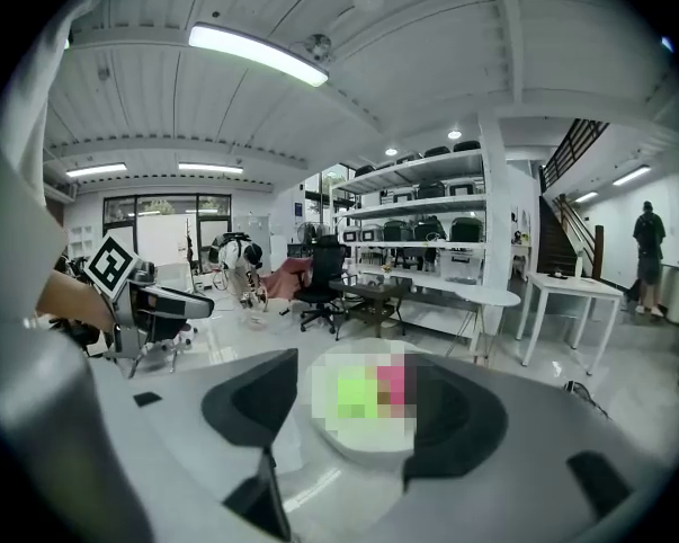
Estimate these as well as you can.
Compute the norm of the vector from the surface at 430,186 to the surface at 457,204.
About 36.5 centimetres
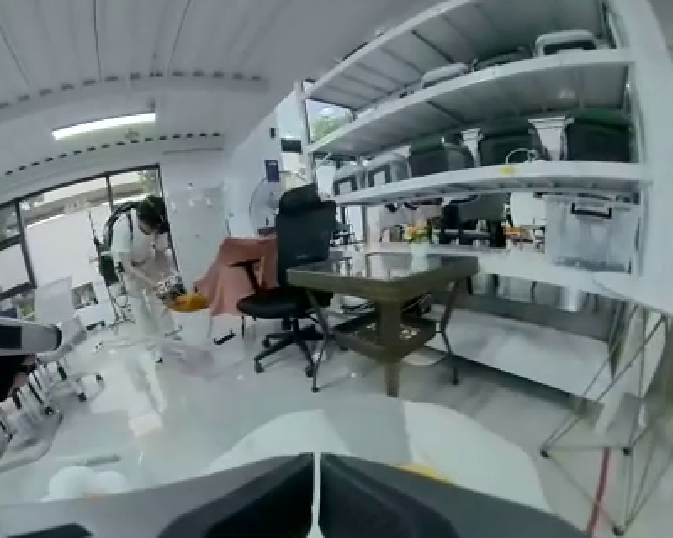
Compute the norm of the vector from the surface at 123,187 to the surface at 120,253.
About 353.1 centimetres
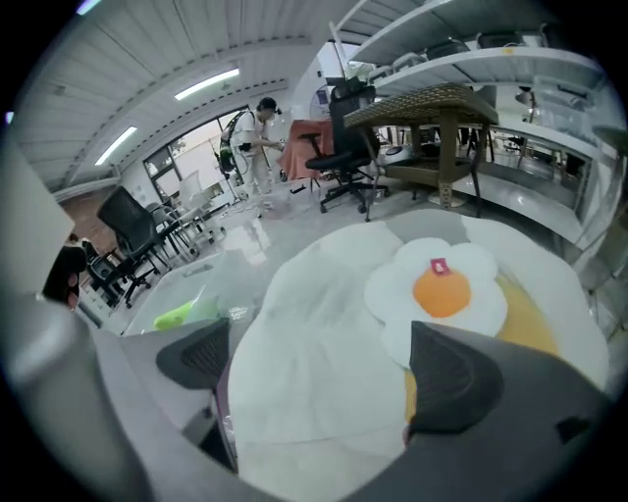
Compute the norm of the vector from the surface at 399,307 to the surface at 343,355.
About 15.2 centimetres
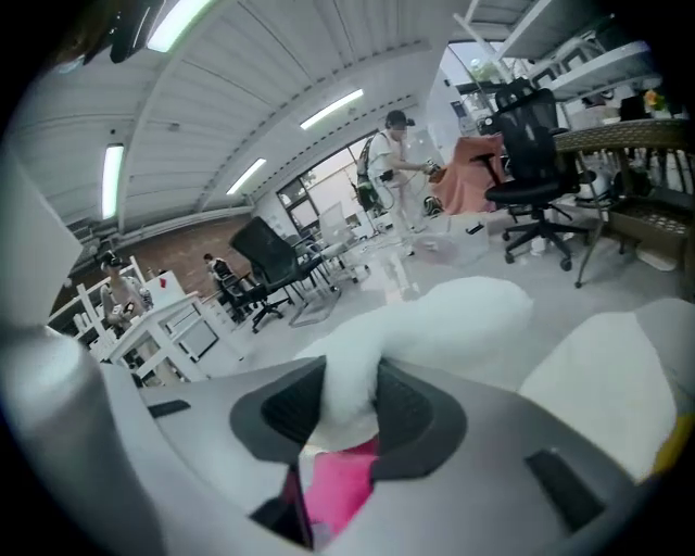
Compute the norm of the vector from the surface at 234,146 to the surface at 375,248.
About 331.6 centimetres
